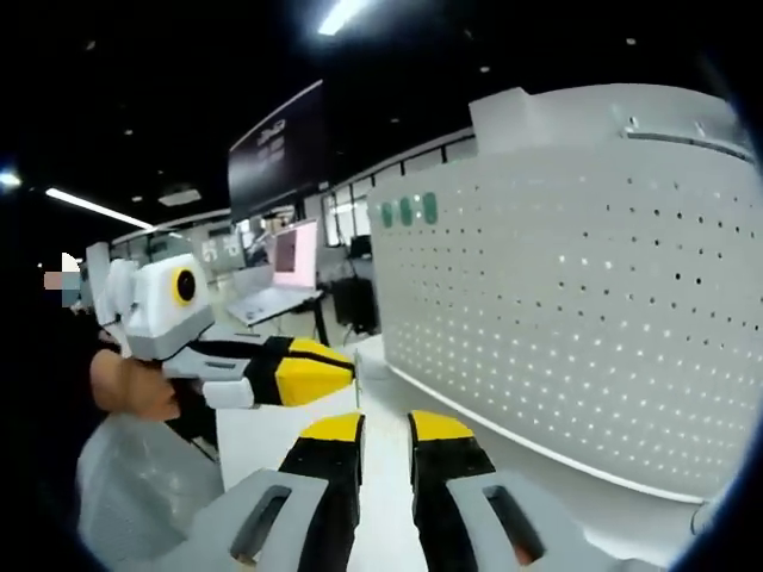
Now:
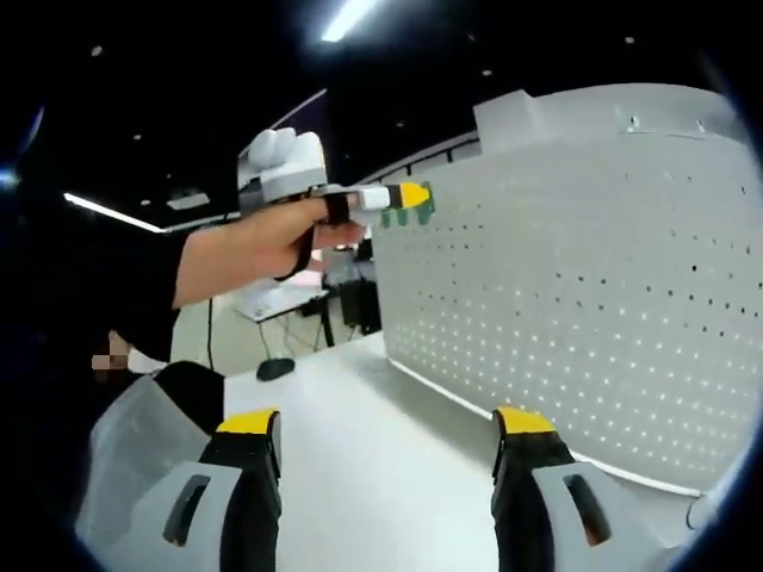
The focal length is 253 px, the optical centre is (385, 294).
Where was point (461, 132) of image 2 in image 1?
[457, 129]
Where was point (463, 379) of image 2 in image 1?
[458, 385]
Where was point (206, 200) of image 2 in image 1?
[198, 197]
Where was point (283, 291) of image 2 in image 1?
[275, 291]
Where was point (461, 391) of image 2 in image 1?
[457, 397]
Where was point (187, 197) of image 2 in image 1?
[179, 193]
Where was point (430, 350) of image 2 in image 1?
[425, 355]
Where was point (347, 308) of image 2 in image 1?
[340, 306]
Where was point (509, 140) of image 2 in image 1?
[505, 137]
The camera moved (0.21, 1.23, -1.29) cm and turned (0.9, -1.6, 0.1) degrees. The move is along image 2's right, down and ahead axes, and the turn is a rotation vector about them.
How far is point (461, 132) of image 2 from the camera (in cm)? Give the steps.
Match in image 1: (457, 129)
Lens distortion: too large to triangulate
Depth ≈ 305.5 cm
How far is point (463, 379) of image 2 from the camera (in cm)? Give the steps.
Match in image 1: (458, 385)
Lens distortion: too large to triangulate
Depth ≈ 36.9 cm
